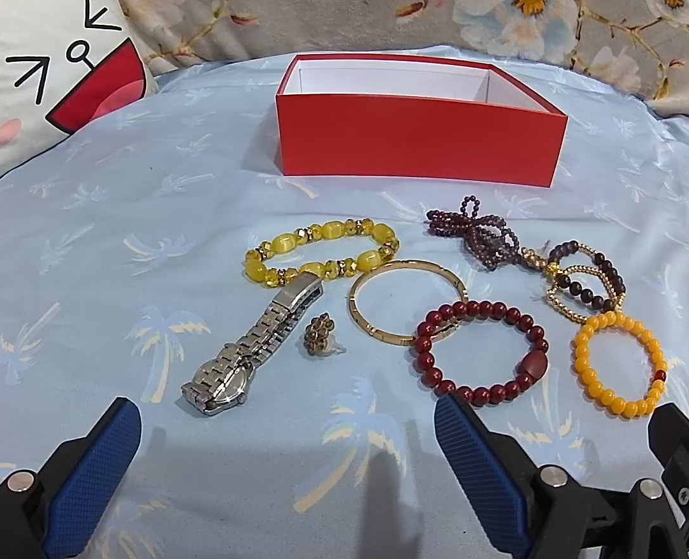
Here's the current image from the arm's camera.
distance from the surface at x=489, y=188 to the surface at x=242, y=137? I need it in centimeters.
roughly 23.6 cm
How far into the scene is the surface at x=269, y=540, counting from the camera? I need it in centimeters.
roughly 11.0 cm
distance the surface at x=137, y=161 and the surface at x=470, y=276
I need it in centimeters.
roughly 31.1 cm
Would you say the surface at x=470, y=276 sits under 10 cm away from the camera? Answer yes or no.
no
Estimate the camera's range to the surface at x=137, y=161. I need it in centimeters.
roughly 32.8 cm
